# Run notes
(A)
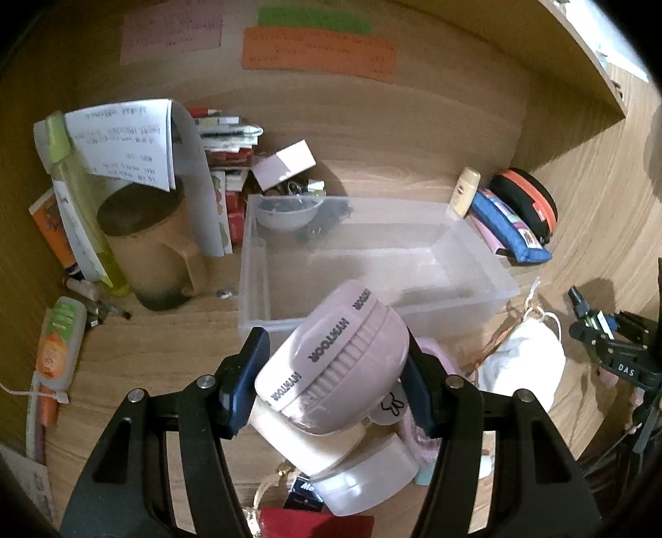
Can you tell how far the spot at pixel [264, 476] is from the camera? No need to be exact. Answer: ~0.13 m
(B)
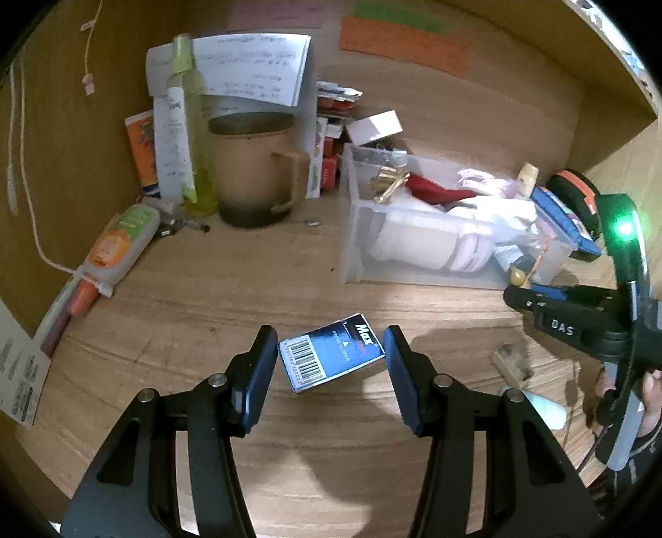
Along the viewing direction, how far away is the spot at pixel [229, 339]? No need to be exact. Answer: ~0.16 m
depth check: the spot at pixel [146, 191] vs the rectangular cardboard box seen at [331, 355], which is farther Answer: the spot at pixel [146, 191]
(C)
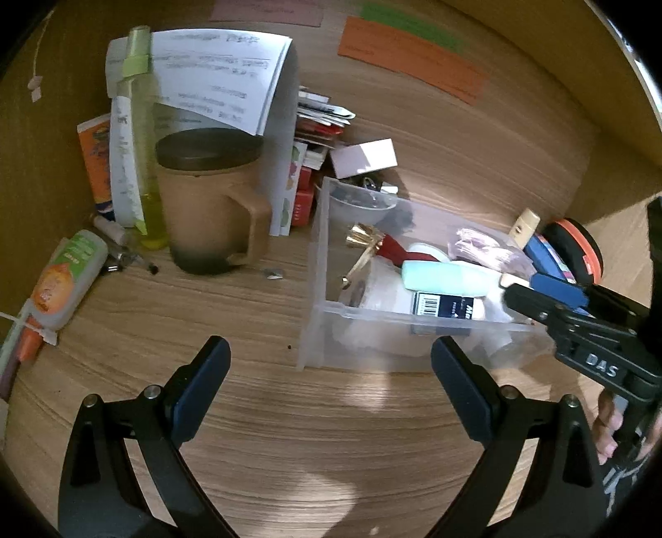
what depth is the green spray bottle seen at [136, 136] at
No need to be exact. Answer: ~0.14 m
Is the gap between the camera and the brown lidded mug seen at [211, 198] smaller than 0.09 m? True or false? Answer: false
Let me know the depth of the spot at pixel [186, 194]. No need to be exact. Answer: ~0.15 m
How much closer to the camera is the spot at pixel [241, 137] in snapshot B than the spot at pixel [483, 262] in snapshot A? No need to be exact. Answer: 0.06 m
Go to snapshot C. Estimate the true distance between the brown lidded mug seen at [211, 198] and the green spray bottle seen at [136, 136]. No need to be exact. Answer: ~0.09 m
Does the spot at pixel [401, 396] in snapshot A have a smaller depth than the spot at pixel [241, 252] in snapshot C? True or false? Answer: true
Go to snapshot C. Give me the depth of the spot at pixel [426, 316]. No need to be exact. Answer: ~0.13 m
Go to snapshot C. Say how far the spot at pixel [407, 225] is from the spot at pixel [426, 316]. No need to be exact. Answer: ~0.16 m
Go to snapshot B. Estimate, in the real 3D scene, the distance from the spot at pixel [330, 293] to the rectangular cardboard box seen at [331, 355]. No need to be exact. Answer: ~0.09 m
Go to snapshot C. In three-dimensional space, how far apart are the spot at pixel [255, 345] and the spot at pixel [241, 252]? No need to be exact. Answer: ~0.08 m
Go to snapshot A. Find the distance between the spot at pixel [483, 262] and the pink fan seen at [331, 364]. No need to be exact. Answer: ~0.25 m
